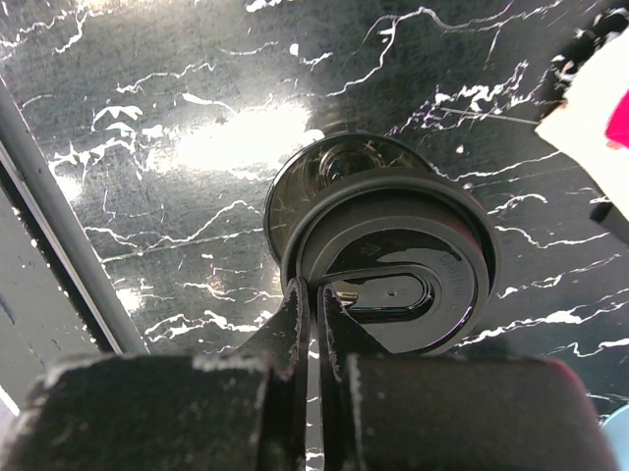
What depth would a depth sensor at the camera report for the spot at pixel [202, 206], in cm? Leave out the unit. 28.7
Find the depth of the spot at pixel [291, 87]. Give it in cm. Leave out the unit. 24.8
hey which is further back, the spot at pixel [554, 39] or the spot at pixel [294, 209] spot at pixel [554, 39]
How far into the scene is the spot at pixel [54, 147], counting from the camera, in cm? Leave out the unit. 27.3
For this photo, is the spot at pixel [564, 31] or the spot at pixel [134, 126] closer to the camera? spot at pixel [564, 31]
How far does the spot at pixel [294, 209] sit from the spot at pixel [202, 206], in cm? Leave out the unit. 13.3
